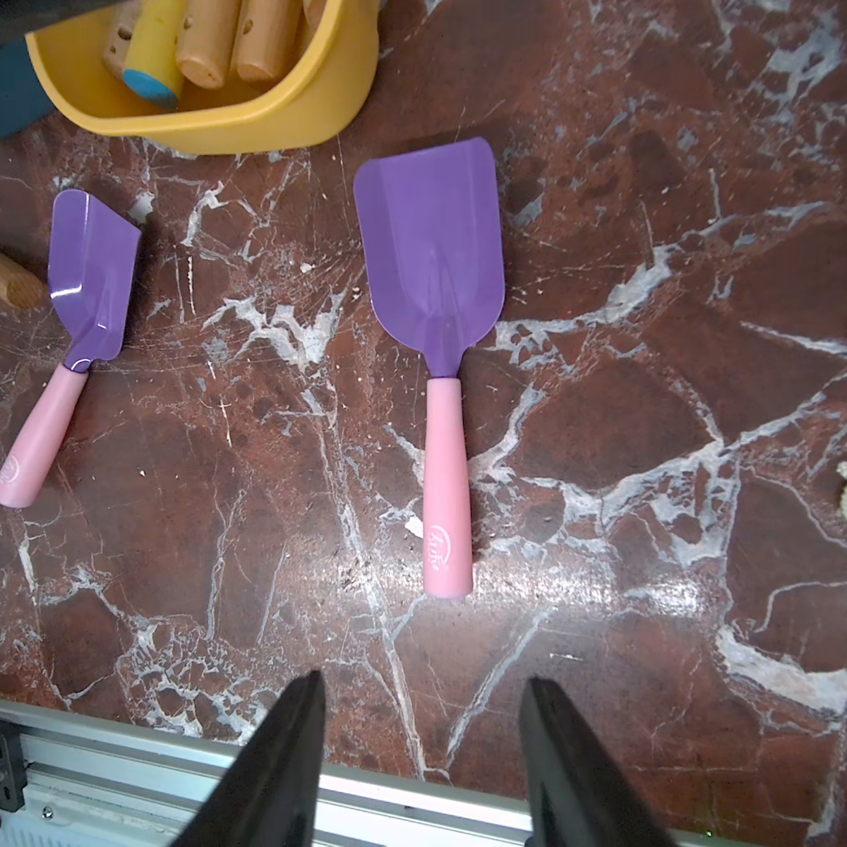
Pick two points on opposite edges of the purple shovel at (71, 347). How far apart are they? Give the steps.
Real span ≈ 18.2 cm
Opposite edges: (42, 485), (102, 205)
Span in the image = √((102 - 42)² + (485 - 205)²) = 286 px
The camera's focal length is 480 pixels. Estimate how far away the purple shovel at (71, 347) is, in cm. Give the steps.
Depth = focal length · real span / span in the image = 480 · 18.2 / 286 = 30.5 cm
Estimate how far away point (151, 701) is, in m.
0.347
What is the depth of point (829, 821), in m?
0.227
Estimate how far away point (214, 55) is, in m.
0.230
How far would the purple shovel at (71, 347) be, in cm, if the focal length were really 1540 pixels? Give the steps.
Depth = focal length · real span / span in the image = 1540 · 18.2 / 286 = 98.0 cm
